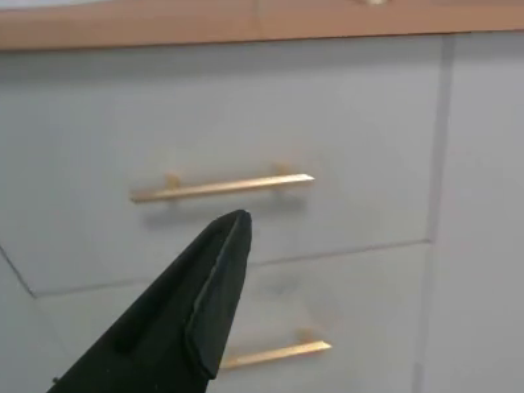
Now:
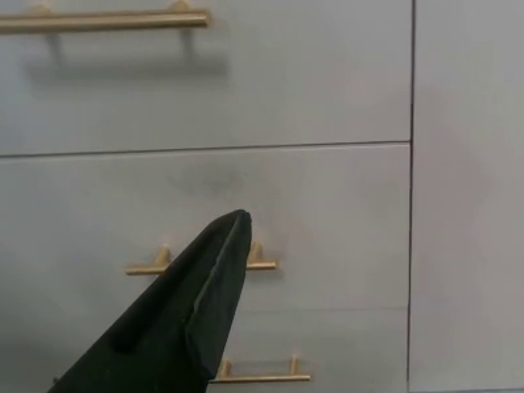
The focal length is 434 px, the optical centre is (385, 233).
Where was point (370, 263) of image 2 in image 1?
[389, 333]
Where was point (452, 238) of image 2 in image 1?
[449, 305]
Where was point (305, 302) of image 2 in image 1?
[335, 373]
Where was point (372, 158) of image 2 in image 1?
[400, 258]
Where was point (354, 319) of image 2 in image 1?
[371, 382]
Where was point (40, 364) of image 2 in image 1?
out of view
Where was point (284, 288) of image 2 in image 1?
[321, 363]
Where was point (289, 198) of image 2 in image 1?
[338, 292]
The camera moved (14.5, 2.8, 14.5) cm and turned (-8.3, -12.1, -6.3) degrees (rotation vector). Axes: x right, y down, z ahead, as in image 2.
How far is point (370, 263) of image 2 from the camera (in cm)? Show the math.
In image 1: (389, 333)
Lens distortion: small
Corrected for the turn = (389, 333) rotated by (8.3, 12.1, 6.3) degrees = (473, 275)
Shift in x = 473 - 370 = 103 px
Pixels from centre = 473 - 385 = 88 px
Depth = (focal length · move right - pixels from centre · move ahead) / shift = (434 · 14.5 - 88 · 14.5) / 103 = (6293 - 1276) / 103 = 5017 / 103 = 48.7 cm
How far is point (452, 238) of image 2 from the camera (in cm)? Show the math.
In image 1: (449, 305)
Lens distortion: small
Corrected for the turn = (449, 305) rotated by (8.3, 12.1, 6.3) degrees = (540, 256)
Shift in x = 540 - 452 = 88 px
Pixels from centre = 540 - 385 = 155 px
Depth = (focal length · move right - pixels from centre · move ahead) / shift = (434 · 14.5 - 155 · 14.5) / 88 = (6293 - 2247.5) / 88 = 4045.5 / 88 = 46.0 cm
